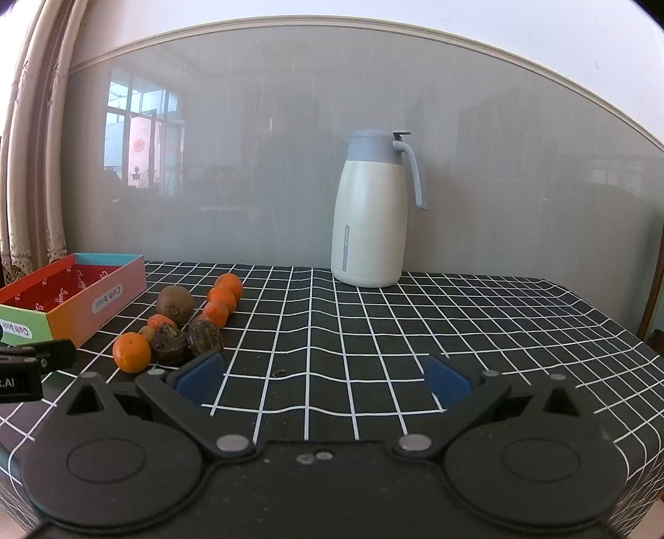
* **camera-to-brown kiwi located at x=174, y=305 distance:** 34cm
* **depth of the white thermos jug located at x=372, y=216:** 49cm
* **depth at the open colourful cardboard box located at x=66, y=315:** 25cm
